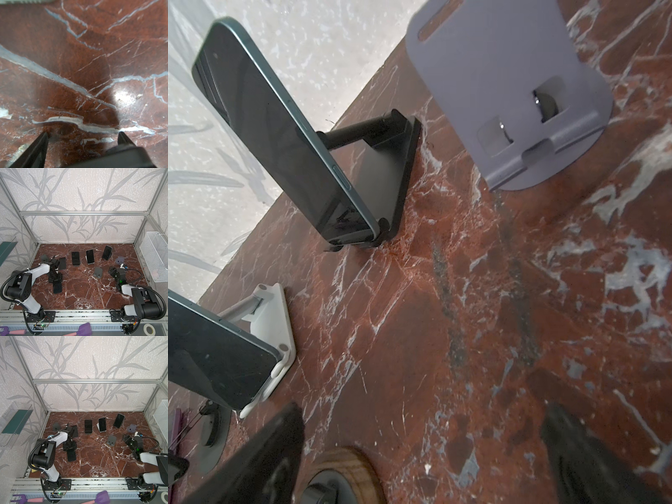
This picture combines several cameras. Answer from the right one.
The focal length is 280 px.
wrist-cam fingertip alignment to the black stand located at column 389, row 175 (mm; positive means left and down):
+24, -31
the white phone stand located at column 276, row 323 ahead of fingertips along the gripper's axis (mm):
181
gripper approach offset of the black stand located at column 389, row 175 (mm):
200
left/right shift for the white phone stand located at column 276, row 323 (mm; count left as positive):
+151
